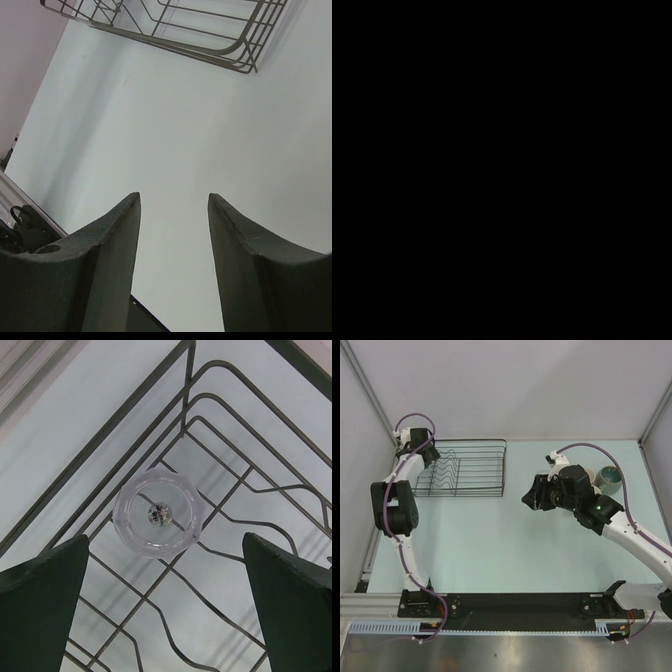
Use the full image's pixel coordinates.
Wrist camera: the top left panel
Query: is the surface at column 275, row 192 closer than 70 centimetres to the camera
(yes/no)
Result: yes
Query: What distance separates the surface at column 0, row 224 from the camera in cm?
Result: 46.7
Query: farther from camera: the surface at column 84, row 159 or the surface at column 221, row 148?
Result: surface at column 84, row 159
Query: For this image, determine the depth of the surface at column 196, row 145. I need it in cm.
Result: 41.0
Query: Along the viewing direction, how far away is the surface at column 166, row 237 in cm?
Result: 41.4
